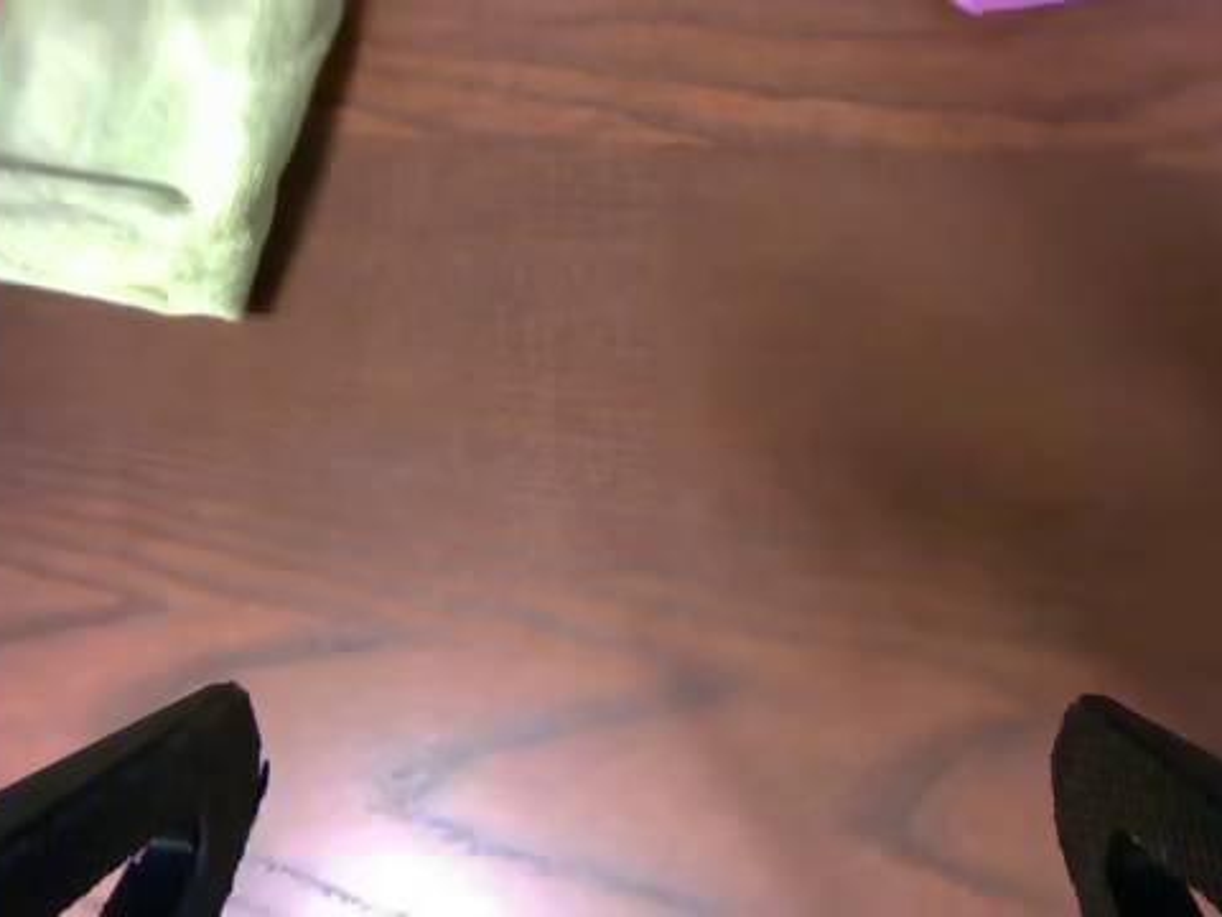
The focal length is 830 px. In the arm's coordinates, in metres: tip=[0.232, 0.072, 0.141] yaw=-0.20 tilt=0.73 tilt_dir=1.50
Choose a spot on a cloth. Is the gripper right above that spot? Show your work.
Cloth: pixel (98, 141)
Where the gripper would land: (712, 727)
Error right in the image ≈ -0.220 m
Error up in the image ≈ 0.201 m
Image right, in the arm's axes = (cos(yaw), sin(yaw)) = (cos(-0.20), sin(-0.20)) = (0.980, -0.199)
Image up, in the arm's axes = (-sin(yaw), cos(yaw)) = (0.199, 0.980)
Move = error right × image right + error up × image up = -0.220 × (0.980, -0.199) + 0.201 × (0.199, 0.980) = (-0.176, 0.241) m
Goal = tip + move = (0.232, 0.072) + (-0.176, 0.241) = (0.056, 0.313) m
Distance to move = √((-0.176)² + 0.241²) = 0.298 m
Lined up (within 0.02 m)? 0.298 ≥ 0.02, so no
